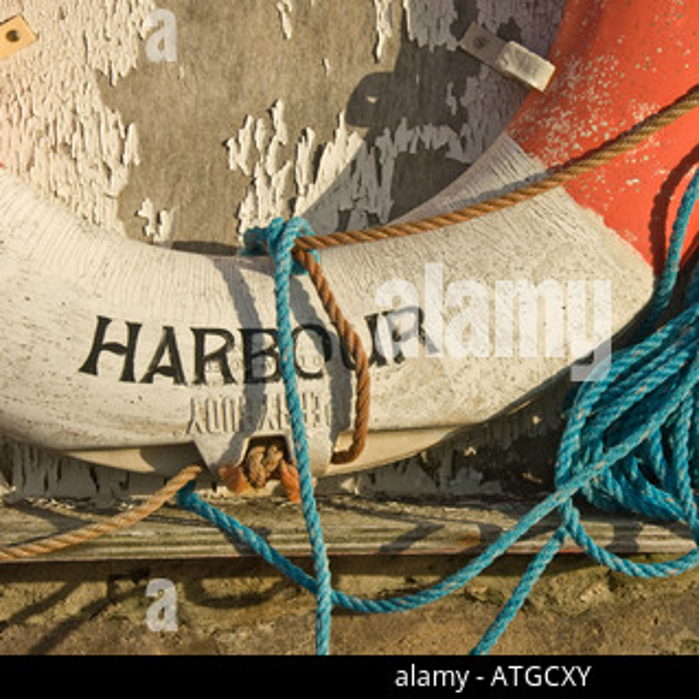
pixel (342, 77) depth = 1.38m
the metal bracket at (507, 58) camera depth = 1.33m
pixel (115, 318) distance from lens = 1.26m
